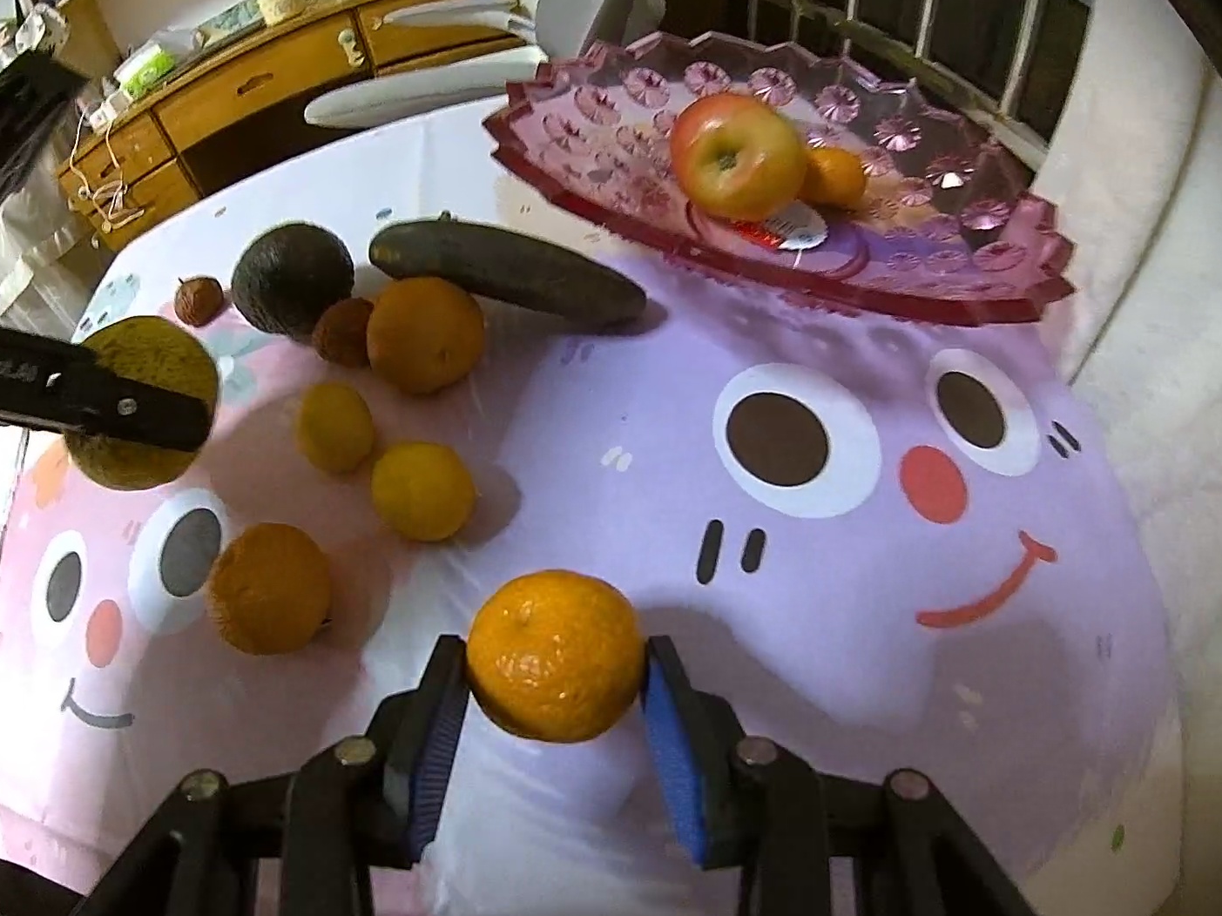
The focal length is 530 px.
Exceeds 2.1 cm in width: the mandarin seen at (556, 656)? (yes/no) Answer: Yes
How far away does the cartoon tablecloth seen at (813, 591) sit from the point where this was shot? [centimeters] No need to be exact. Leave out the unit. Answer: 16
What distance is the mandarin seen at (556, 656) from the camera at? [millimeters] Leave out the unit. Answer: 103
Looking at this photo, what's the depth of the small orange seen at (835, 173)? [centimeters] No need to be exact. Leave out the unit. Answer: 21
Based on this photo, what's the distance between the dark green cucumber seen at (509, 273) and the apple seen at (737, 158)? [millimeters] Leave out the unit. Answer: 120
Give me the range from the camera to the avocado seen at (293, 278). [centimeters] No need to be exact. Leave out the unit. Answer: 20
